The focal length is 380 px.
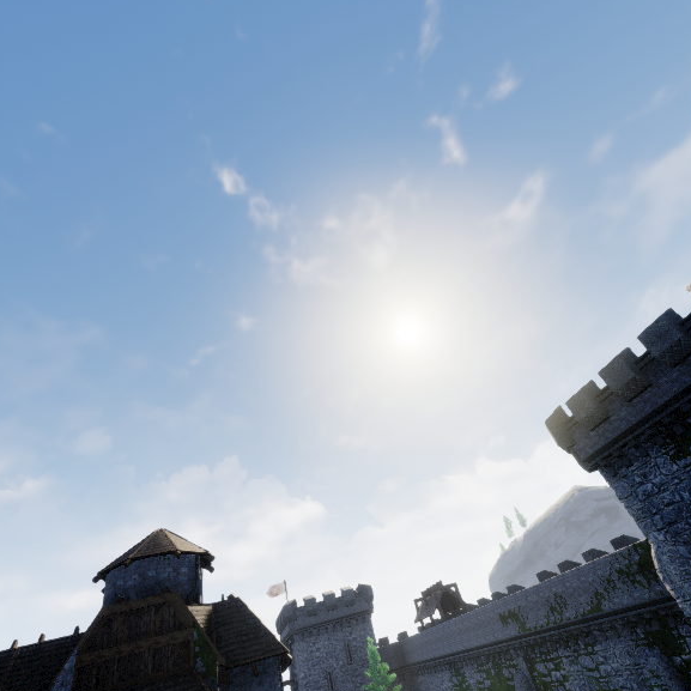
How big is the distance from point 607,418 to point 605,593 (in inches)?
472

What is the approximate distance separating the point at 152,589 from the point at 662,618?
2717cm

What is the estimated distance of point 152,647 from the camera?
51.4ft

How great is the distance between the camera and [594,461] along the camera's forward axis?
65.5 ft

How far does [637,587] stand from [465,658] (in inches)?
928

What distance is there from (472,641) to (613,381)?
3035 cm

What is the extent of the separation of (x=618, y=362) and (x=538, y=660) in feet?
81.6

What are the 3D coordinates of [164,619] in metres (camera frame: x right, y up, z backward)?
(-8.09, -12.28, -16.45)

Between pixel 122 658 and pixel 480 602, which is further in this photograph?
pixel 480 602

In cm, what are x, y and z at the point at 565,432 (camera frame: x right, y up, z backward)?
(1221, -495, -2137)

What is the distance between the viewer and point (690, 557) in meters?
16.2

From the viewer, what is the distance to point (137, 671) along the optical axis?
15.1 m

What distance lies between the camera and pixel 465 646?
35.6 metres

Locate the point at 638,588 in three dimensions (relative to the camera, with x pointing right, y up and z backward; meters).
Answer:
(16.06, -13.42, -20.82)

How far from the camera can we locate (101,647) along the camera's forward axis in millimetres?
15357

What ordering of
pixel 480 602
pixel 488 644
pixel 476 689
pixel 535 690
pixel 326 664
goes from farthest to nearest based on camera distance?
pixel 326 664 > pixel 480 602 > pixel 476 689 > pixel 488 644 > pixel 535 690

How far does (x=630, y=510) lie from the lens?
1869 centimetres

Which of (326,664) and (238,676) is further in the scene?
(326,664)

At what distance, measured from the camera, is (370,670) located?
37968 mm

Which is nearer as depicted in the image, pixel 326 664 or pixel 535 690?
pixel 535 690

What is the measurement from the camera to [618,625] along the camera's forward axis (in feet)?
73.4

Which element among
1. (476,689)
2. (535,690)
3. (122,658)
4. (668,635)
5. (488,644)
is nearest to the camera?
(122,658)

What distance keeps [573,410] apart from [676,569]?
7.71 metres
